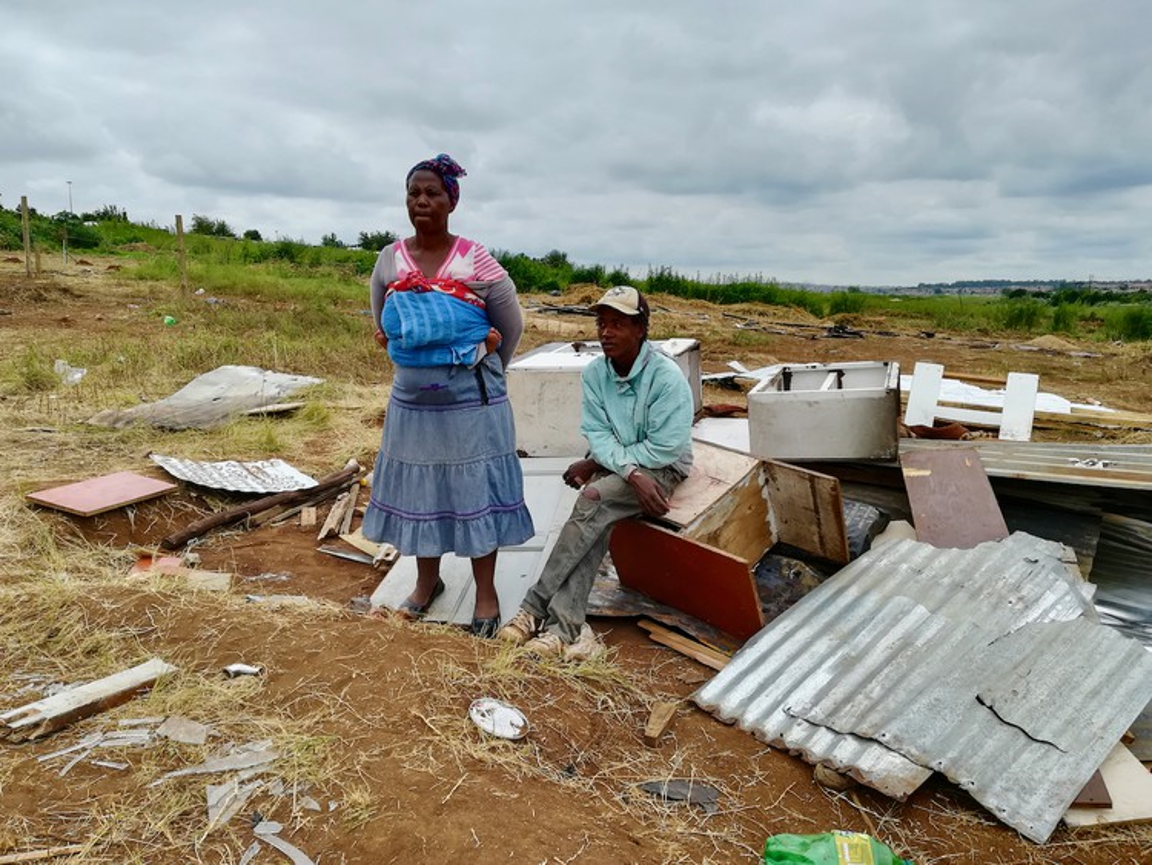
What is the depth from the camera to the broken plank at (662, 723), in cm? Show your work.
Edges: (671, 701), (648, 745)
Actual size across the line of sight ≈ 18.4 cm
Size in pixels = √((671 − 648)² + (745 − 701)²) = 50 px
Focal length ≈ 800 px
Depth = focal length × actual size ÷ size in pixels = 800 × 18.4 ÷ 50 = 294.4 cm
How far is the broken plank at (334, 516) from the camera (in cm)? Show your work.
Edges: (347, 492), (323, 540)
Actual size across the line of sight ≈ 35.7 cm
Size in pixels = √((347 − 323)² + (540 − 492)²) = 54 px
Depth = focal length × actual size ÷ size in pixels = 800 × 35.7 ÷ 54 = 528.9 cm
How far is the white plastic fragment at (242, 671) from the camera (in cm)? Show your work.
Edges: (222, 671), (263, 668)
Actual size across the line of sight ≈ 15.0 cm
Size in pixels = √((263 − 222)² + (671 − 668)²) = 41 px
Depth = focal length × actual size ÷ size in pixels = 800 × 15.0 ÷ 41 = 292.7 cm
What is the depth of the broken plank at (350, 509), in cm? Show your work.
Edges: (354, 483), (343, 535)
Actual size across the line of sight ≈ 36.1 cm
Size in pixels = √((354 − 343)² + (535 − 483)²) = 53 px
Depth = focal length × actual size ÷ size in pixels = 800 × 36.1 ÷ 53 = 544.9 cm
